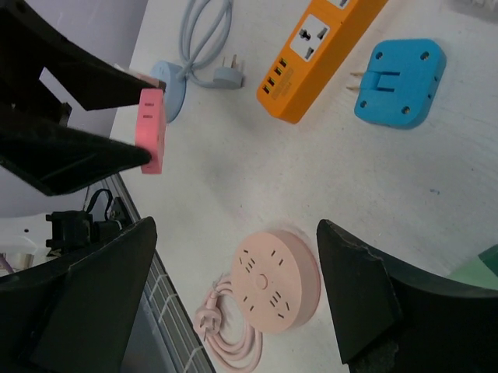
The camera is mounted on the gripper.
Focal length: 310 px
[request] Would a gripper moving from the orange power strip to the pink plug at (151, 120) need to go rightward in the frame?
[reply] no
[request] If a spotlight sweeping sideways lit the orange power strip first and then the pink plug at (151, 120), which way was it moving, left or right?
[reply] left
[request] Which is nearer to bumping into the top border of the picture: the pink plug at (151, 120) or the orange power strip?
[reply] the orange power strip
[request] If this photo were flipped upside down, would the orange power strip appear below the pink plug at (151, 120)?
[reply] yes
